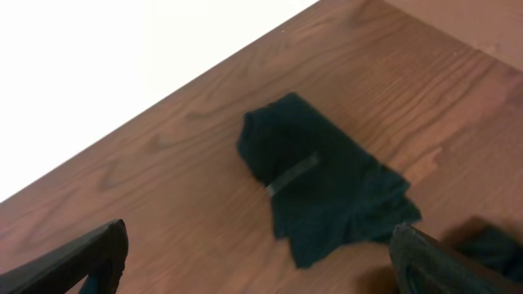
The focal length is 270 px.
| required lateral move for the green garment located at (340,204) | right |
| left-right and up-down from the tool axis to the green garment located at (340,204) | right 8 cm; down 10 cm |
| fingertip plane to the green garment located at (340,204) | 15 cm |
